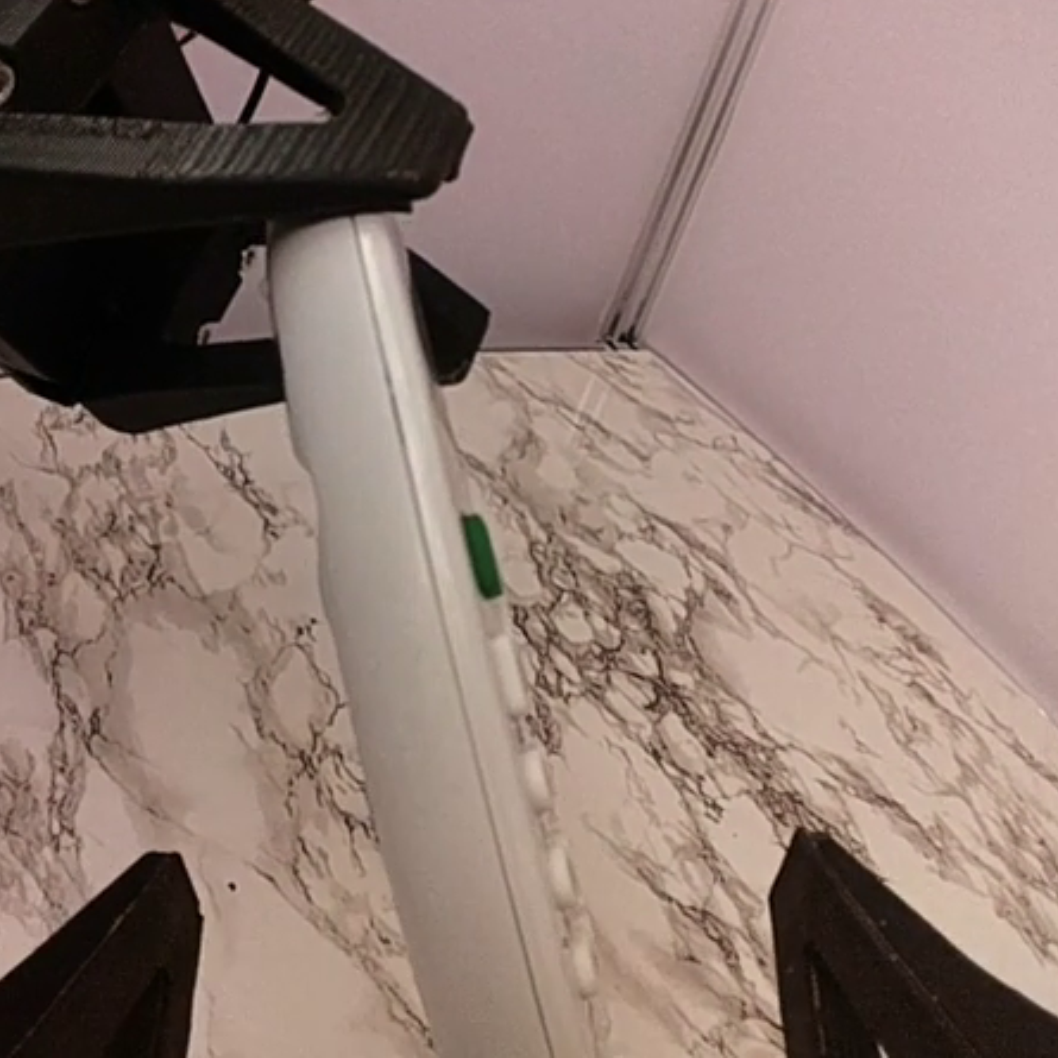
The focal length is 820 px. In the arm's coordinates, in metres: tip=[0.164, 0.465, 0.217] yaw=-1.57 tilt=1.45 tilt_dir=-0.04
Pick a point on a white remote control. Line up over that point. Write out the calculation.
White remote control: at (486, 897)
Going straight down, the gripper lands at: (489, 891)
Offset right in the image ≈ -0.005 m
Offset up in the image ≈ -0.010 m
Image right, in the arm's axes = (cos(yaw), sin(yaw)) = (cos(-1.57), sin(-1.57)) = (0.001, -1.000)
Image up, in the arm's axes = (-sin(yaw), cos(yaw)) = (1.000, 0.001)
Move = offset right · image right + offset up · image up = -0.005 · (0.001, -1.000) + (-0.010) · (1.000, 0.001) = (-0.010, 0.005) m
New position = tip + move = (0.164, 0.465) + (-0.010, 0.005) = (0.154, 0.470) m
Length of the move = √((-0.010)² + 0.005²) = 0.011 m
Lined up before moving (within 0.02 m)? 0.011 < 0.02, so yes
